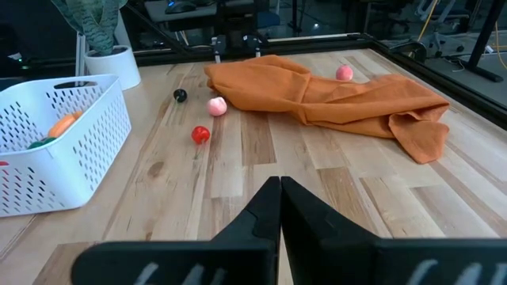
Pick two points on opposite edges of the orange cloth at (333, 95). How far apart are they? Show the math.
Actual span ≈ 37.7 cm
Endpoints: (223, 63), (448, 130)
Apparent span = sqrt((448 - 223)^2 + (130 - 63)^2) = 235 px
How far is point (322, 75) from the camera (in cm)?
56.0
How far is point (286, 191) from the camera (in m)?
0.09
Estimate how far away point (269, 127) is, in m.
0.39
